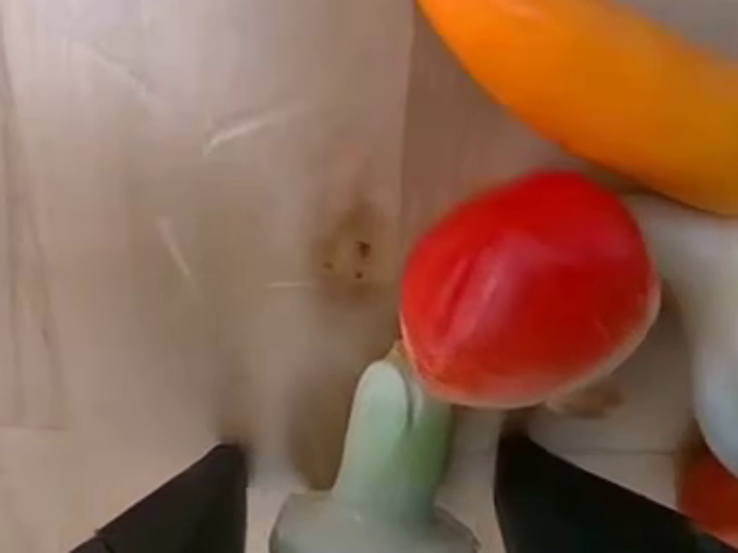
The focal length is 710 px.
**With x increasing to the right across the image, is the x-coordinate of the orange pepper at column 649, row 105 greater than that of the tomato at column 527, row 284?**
yes

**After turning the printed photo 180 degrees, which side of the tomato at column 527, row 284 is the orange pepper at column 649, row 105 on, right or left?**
left

